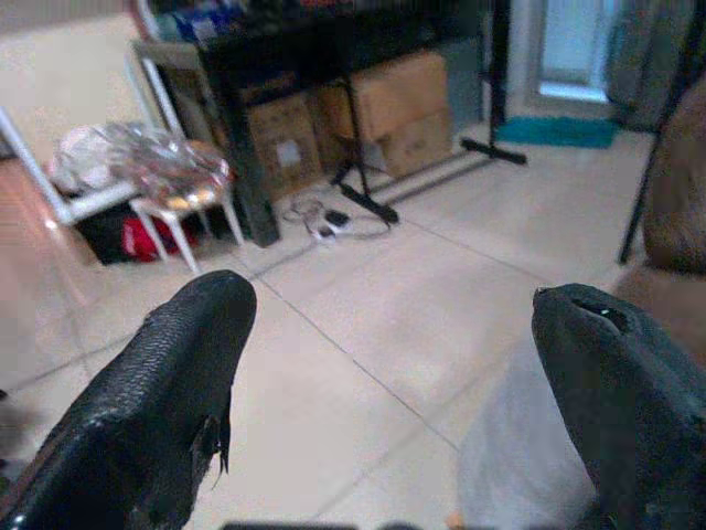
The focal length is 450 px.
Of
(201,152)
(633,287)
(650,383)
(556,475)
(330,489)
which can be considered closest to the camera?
(650,383)

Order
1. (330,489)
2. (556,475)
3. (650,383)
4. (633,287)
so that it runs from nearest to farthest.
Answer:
(650,383)
(556,475)
(633,287)
(330,489)

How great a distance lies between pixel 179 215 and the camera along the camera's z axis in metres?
1.443

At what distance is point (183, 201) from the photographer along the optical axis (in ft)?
4.671

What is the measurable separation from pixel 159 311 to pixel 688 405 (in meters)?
0.082

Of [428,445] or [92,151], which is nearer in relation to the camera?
[428,445]

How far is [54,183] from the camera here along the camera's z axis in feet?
5.190

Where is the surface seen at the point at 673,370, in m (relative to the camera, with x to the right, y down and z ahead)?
(0.045, 0.015, 0.064)

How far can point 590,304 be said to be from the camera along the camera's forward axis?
0.269 feet

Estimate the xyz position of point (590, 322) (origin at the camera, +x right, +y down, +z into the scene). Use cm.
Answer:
(3.8, 1.0, 7.3)

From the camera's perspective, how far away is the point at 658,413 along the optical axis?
0.215 feet

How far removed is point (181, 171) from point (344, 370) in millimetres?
804

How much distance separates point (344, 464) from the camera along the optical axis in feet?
3.030

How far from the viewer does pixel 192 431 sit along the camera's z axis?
2.56 inches

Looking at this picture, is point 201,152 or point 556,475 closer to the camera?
point 556,475

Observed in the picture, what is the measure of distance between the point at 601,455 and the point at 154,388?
74mm

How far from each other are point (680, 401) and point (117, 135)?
1.717 meters

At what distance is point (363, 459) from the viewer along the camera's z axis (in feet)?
3.031

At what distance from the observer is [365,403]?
3.384ft

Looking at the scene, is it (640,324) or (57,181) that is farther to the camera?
(57,181)

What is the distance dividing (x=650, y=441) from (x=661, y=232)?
2.328 feet

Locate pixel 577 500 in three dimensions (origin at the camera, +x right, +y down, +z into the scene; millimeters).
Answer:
(277, 304, 573)

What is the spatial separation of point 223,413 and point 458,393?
1.005 m
